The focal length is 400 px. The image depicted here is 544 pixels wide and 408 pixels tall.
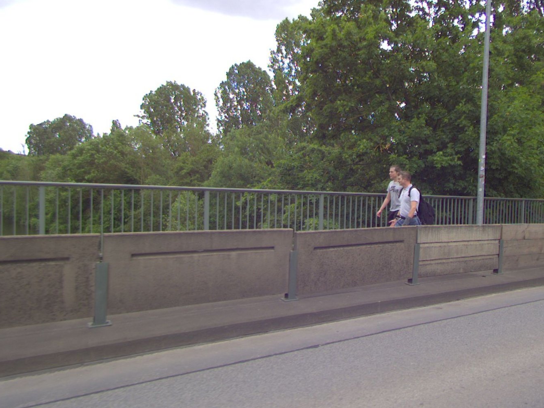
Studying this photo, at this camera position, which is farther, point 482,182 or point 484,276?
point 482,182

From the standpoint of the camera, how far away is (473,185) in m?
11.2

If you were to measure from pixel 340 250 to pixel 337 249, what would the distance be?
0.04 meters

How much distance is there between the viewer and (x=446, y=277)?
20.5 feet

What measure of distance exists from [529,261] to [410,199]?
321cm

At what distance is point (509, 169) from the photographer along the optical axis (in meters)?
11.2

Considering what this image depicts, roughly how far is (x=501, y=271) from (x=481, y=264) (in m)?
0.52

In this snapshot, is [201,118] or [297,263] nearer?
[297,263]

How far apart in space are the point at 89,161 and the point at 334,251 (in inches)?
2939

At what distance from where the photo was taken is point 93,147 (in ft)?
212

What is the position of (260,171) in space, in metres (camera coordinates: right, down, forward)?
(-0.93, -2.60, 33.21)

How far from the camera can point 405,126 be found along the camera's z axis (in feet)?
38.9

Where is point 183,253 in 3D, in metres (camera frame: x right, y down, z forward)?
(-0.91, 0.50, 4.22)

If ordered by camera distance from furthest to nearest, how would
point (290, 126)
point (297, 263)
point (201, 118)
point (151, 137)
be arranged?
point (151, 137)
point (201, 118)
point (290, 126)
point (297, 263)

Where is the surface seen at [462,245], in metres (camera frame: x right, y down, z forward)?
(3.12, 0.65, 6.44)

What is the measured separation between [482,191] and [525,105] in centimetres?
305

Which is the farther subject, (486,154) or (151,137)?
(151,137)

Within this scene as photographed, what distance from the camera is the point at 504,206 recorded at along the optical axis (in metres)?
12.7

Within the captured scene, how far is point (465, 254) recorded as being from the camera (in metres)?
6.55

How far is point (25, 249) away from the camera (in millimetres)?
3519

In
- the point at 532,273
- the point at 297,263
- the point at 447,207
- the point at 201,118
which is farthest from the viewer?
the point at 201,118

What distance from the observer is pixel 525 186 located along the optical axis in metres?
12.9

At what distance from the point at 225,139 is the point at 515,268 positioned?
49895 millimetres
